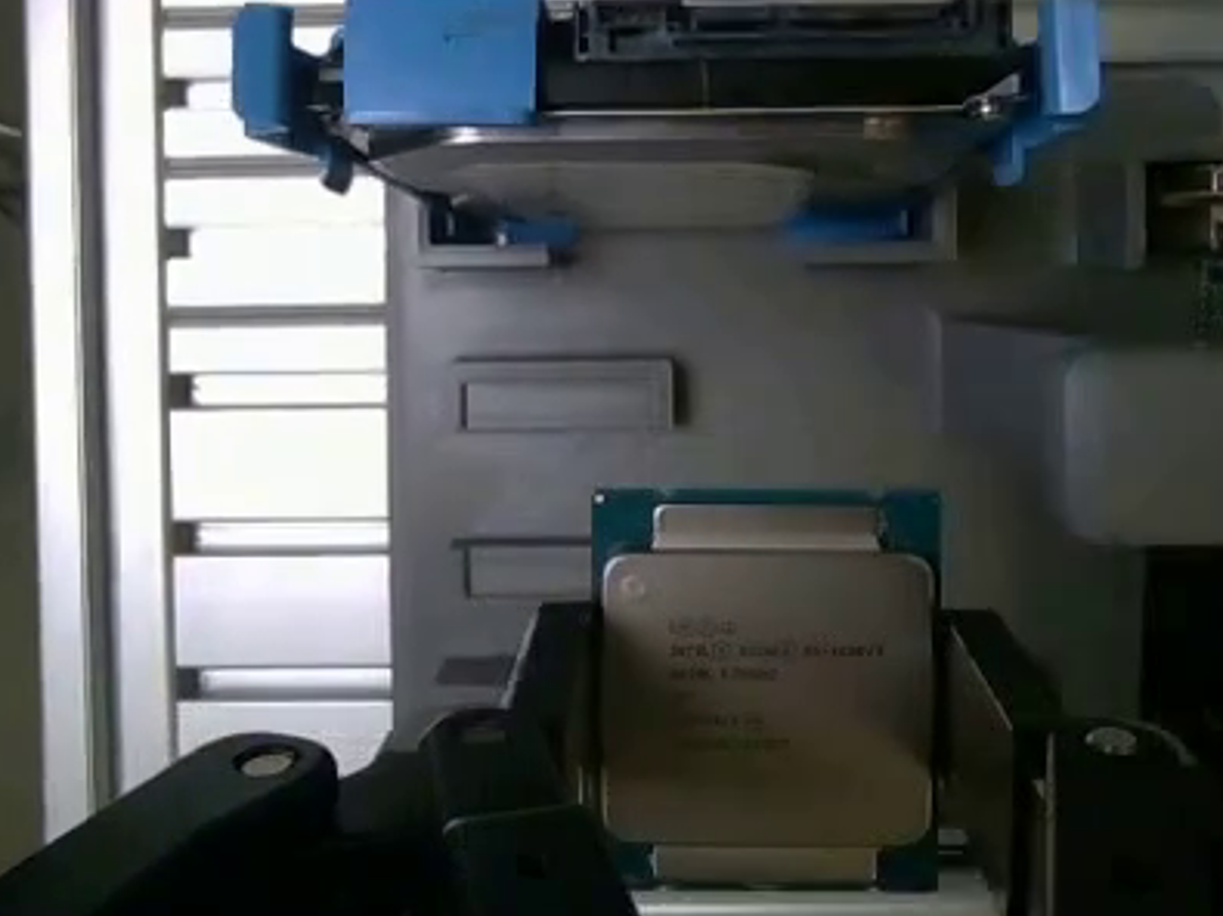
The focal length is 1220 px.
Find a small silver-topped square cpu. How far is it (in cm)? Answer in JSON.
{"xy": [766, 719], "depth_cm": 13.4}
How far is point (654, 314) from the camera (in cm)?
31.5
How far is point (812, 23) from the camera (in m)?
0.17
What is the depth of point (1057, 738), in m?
0.10
